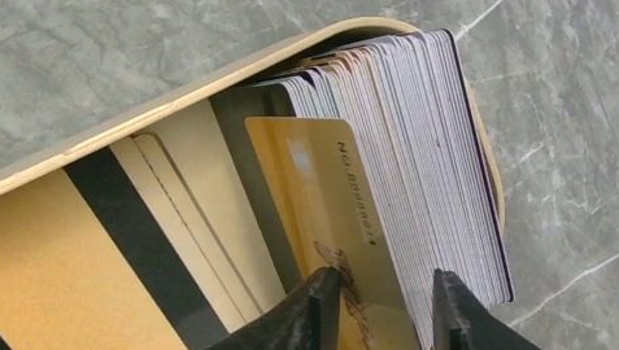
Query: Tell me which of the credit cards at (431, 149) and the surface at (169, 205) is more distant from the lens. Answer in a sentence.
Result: Seen from the camera, of the credit cards at (431, 149) and the surface at (169, 205) the further one is the surface at (169, 205).
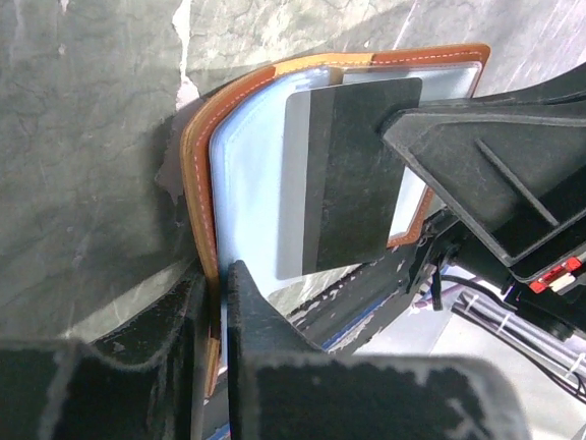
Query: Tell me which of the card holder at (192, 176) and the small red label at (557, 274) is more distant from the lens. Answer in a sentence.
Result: Seen from the camera, of the card holder at (192, 176) and the small red label at (557, 274) the further one is the small red label.
